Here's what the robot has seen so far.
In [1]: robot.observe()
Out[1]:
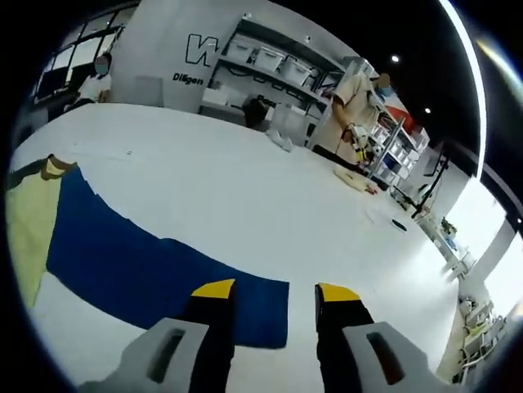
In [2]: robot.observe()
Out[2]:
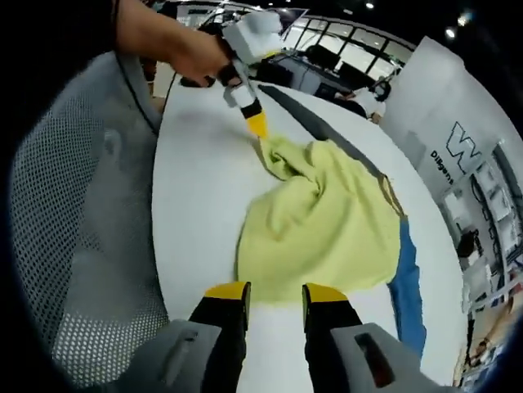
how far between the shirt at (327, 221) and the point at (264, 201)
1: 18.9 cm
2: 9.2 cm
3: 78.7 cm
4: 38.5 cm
2
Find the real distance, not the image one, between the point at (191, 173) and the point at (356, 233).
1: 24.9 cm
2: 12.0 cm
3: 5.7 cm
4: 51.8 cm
1
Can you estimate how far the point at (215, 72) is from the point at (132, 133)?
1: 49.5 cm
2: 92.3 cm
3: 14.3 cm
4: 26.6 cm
3
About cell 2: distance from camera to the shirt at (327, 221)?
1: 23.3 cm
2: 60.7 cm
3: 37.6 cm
1
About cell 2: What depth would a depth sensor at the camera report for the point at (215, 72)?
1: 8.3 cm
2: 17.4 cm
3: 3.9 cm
2
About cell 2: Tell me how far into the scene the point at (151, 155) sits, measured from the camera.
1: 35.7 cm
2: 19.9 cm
2
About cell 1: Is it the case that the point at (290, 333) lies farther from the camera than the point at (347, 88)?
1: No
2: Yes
1
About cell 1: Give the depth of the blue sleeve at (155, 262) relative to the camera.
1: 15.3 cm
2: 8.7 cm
1
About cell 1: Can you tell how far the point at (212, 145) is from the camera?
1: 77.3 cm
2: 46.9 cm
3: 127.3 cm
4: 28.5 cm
2
